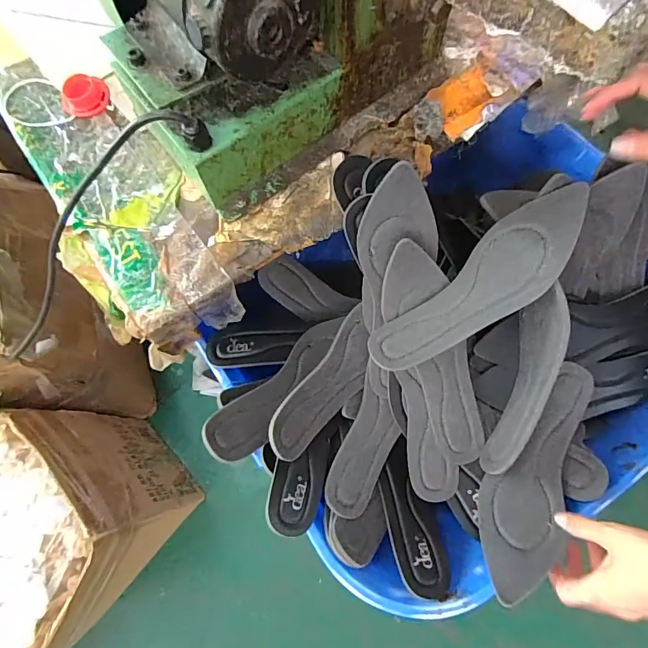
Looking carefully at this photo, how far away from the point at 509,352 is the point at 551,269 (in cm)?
11.5

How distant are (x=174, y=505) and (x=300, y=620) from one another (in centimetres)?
34.0

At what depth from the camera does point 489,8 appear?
0.270 meters

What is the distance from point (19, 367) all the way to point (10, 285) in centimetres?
12.1

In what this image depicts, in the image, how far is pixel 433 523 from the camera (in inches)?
19.02

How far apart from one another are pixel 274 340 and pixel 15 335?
1.236 feet

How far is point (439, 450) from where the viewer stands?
0.461 metres

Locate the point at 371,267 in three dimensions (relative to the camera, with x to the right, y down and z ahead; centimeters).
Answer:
(5.0, -5.9, 43.3)

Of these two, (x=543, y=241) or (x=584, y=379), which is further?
(x=584, y=379)

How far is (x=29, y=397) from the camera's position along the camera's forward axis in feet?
2.291

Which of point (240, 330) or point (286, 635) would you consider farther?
point (286, 635)

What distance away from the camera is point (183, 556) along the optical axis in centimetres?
90.6

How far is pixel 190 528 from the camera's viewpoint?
956mm

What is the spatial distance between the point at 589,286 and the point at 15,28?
0.794 metres

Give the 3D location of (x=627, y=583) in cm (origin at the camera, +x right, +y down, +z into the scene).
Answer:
(24.8, 21.2, 33.9)

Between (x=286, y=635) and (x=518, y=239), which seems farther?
(x=286, y=635)

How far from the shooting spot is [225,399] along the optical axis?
1.459 ft

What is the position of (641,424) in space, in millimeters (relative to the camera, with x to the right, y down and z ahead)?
(363, 115, 474)

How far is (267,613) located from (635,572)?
2.432ft

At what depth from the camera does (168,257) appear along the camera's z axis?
403 mm

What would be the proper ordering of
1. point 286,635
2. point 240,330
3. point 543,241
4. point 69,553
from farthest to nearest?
point 286,635 → point 69,553 → point 240,330 → point 543,241

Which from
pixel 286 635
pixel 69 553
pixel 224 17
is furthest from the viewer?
pixel 286 635

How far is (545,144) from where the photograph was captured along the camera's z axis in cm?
59.2
